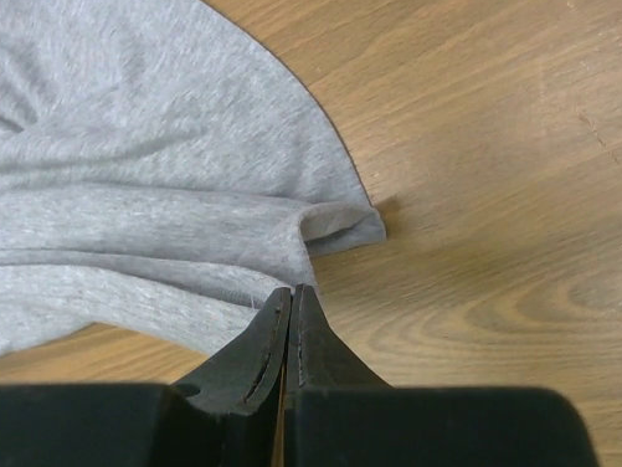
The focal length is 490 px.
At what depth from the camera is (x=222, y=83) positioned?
248 mm

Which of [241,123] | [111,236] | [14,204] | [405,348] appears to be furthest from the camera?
[14,204]

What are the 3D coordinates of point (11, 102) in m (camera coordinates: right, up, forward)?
(-0.182, 0.079, 0.295)

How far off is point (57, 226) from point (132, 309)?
0.069 m

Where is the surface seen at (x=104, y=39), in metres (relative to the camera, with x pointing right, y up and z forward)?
(-0.116, 0.110, 0.275)

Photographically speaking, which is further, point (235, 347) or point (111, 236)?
point (111, 236)

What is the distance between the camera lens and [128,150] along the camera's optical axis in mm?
263

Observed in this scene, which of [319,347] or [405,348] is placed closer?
[319,347]

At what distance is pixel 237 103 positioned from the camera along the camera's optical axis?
24.6 centimetres

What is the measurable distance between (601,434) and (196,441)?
210 millimetres

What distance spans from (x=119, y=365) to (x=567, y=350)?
0.246 metres

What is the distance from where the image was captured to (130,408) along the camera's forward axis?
33 millimetres

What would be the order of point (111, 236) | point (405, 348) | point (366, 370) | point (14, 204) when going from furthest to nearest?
point (14, 204) → point (111, 236) → point (405, 348) → point (366, 370)

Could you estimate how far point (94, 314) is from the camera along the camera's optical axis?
282 millimetres

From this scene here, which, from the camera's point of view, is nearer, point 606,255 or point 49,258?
point 606,255

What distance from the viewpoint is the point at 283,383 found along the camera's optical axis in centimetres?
8.3

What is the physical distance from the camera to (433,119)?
0.209m

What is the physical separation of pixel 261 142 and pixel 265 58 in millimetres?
40

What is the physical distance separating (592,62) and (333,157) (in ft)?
0.362

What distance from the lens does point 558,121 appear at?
0.625 feet

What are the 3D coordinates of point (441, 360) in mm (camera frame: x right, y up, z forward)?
(58, -57, 219)

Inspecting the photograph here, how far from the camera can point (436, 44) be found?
0.675ft

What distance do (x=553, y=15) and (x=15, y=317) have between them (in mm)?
352
